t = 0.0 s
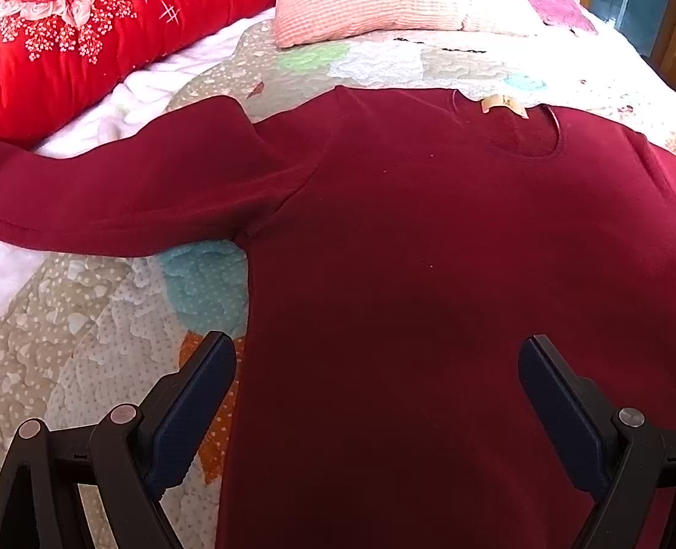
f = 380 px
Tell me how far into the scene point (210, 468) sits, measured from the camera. Around 14.8 centimetres.
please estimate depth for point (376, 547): Around 11.8 centimetres.
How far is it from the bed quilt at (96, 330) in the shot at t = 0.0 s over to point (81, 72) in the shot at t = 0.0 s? Around 32.3 centimetres.
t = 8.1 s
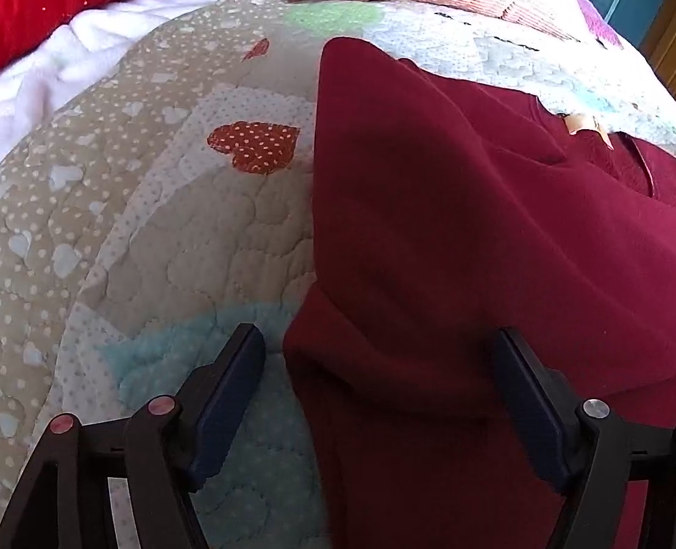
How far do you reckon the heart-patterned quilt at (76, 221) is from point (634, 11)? Around 347.2 centimetres.
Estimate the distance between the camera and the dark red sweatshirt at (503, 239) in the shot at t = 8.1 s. Around 12.2 centimetres.
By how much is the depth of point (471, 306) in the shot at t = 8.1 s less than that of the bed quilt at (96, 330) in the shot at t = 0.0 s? 7.5 centimetres.
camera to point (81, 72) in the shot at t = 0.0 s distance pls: Around 31.0 centimetres.
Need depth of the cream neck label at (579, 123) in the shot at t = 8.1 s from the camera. Around 22.0 centimetres.
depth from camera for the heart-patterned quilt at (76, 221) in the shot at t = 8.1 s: Around 12.8 centimetres.
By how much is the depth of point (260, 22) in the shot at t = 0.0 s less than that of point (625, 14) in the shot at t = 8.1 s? 127.2 centimetres.
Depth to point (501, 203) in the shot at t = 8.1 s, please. Around 12.6 centimetres.
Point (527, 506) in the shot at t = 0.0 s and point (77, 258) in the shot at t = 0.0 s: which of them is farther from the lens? Point (77, 258) in the shot at t = 0.0 s.
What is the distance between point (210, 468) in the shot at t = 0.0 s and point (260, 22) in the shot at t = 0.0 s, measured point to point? Around 55.5 centimetres.
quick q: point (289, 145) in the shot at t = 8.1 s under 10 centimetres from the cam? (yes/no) No.
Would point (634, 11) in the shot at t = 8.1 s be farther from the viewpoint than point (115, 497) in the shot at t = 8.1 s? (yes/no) Yes.
